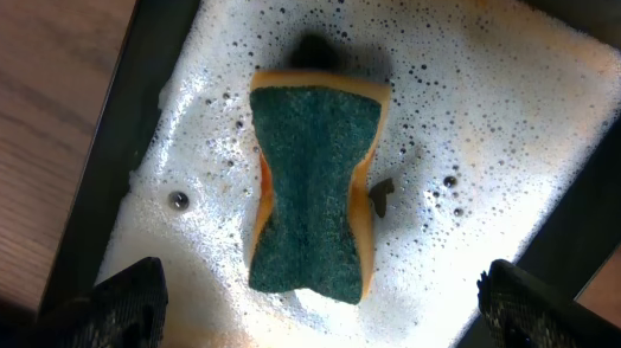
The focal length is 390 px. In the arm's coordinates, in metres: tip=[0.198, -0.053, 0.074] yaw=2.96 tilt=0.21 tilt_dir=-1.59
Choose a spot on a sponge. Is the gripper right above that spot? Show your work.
Sponge: pixel (315, 198)
Spot straight below the gripper: (325, 201)
Gap right in the picture ≈ -0.004 m
Gap up in the picture ≈ 0.000 m
Picture right, in the arm's axes = (cos(yaw), sin(yaw)) = (cos(2.96), sin(2.96)) = (-0.984, 0.181)
Picture up, in the arm's axes = (-sin(yaw), cos(yaw)) = (-0.181, -0.984)
Move = gap right · picture right + gap up · picture up = -0.004 · (-0.984, 0.181) + 0.000 · (-0.181, -0.984) = (0.004, -0.001) m
New position = tip + move = (0.198, -0.053) + (0.004, -0.001) = (0.202, -0.054) m
Length of the move = √(0.004² + (-0.001)²) = 0.004 m
Lined up (within 0.02 m)? 0.004 < 0.02, so yes
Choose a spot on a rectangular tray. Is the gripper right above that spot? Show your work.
Rectangular tray: pixel (139, 73)
Spot straight below the gripper: (325, 201)
Gap right in the picture ≈ -0.076 m
Gap up in the picture ≈ 0.045 m
Picture right, in the arm's axes = (cos(yaw), sin(yaw)) = (cos(2.96), sin(2.96)) = (-0.984, 0.181)
Picture up, in the arm's axes = (-sin(yaw), cos(yaw)) = (-0.181, -0.984)
Move = gap right · picture right + gap up · picture up = -0.076 · (-0.984, 0.181) + 0.045 · (-0.181, -0.984) = (0.067, -0.058) m
New position = tip + move = (0.198, -0.053) + (0.067, -0.058) = (0.265, -0.111) m
Length of the move = √(0.067² + (-0.058)²) = 0.089 m
Lined up (within 0.02 m)? 0.089 ≥ 0.02, so no
